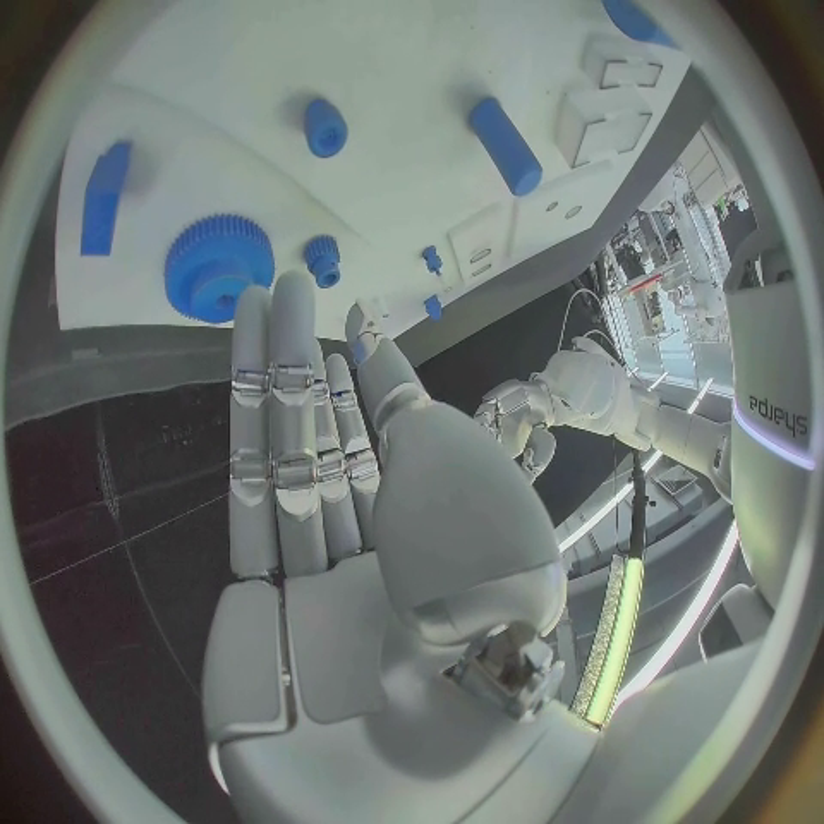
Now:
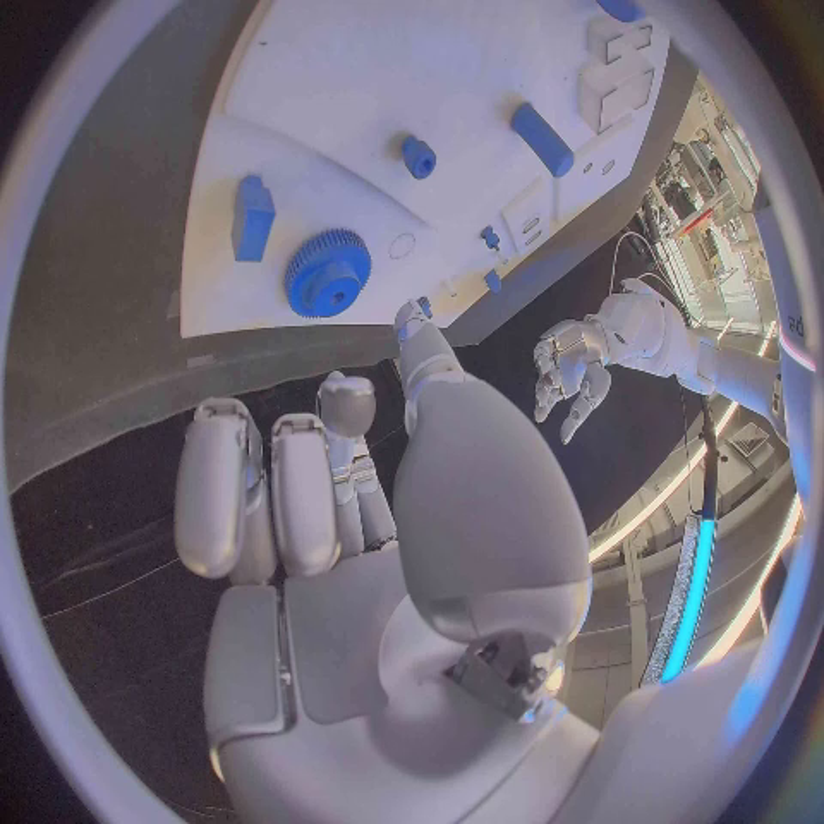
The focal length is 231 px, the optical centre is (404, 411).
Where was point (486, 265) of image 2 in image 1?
[426, 289]
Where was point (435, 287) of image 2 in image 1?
[365, 303]
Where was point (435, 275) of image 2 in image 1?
[363, 290]
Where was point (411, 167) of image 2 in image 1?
[309, 137]
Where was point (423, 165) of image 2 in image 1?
[326, 137]
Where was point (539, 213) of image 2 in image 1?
[491, 245]
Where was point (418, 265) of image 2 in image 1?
[341, 275]
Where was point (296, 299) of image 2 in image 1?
[175, 295]
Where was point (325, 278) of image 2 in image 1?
[207, 277]
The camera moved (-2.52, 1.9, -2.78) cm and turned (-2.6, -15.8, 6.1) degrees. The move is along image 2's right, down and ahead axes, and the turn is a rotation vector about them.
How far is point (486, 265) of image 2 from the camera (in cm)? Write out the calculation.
Match in image 1: (426, 289)
Lens distortion: too large to triangulate
Estimated depth: about 27.2 cm
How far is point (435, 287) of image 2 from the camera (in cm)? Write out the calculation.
Match in image 1: (365, 303)
Lens distortion: too large to triangulate
Estimated depth: about 25.8 cm
